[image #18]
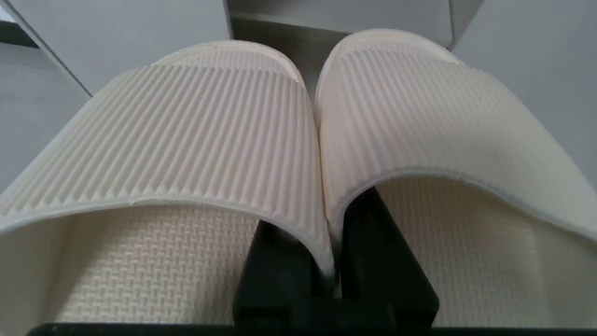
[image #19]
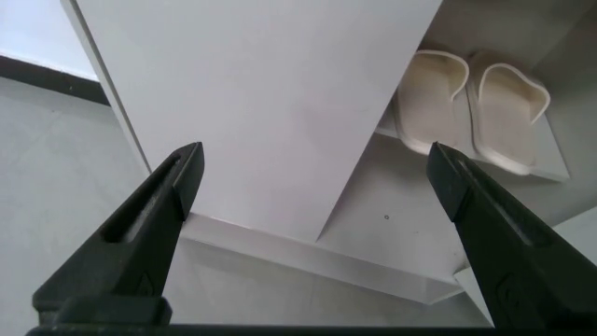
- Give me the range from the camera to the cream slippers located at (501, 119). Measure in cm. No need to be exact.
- The depth is 37 centimeters.
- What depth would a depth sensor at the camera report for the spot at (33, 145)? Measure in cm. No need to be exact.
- It's roughly 69 centimeters from the lens.
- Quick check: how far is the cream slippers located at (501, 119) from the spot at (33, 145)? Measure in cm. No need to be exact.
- I'd say 90 centimeters.
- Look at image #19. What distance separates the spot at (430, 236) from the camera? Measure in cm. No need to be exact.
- It's about 52 centimeters away.
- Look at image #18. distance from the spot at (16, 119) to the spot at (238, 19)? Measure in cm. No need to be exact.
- Around 70 centimeters, point to point.
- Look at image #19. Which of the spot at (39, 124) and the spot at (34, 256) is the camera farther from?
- The farther one is the spot at (39, 124).
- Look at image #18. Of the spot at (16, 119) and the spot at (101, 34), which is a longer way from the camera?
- The farther one is the spot at (16, 119).
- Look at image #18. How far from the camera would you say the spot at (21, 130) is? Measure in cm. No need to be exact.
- The camera is 72 centimeters from the spot at (21, 130).
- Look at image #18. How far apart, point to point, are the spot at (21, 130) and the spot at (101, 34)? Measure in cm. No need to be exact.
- approx 56 centimeters
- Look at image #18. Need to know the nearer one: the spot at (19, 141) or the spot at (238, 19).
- Pretty sure it's the spot at (238, 19).
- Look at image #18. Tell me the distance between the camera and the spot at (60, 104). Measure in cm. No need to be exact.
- The spot at (60, 104) sits about 75 centimeters away.
